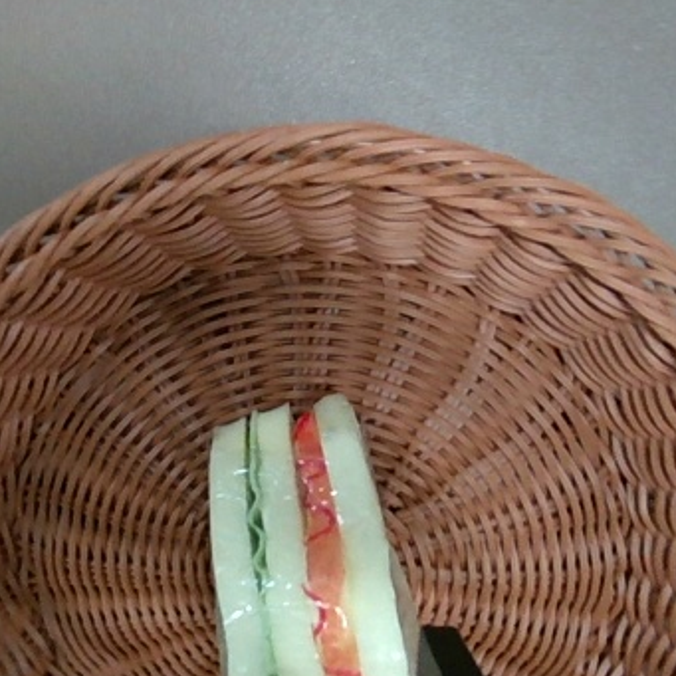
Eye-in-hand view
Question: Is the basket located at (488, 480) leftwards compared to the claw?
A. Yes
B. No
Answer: B

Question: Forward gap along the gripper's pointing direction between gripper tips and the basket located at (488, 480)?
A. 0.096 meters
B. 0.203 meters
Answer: A

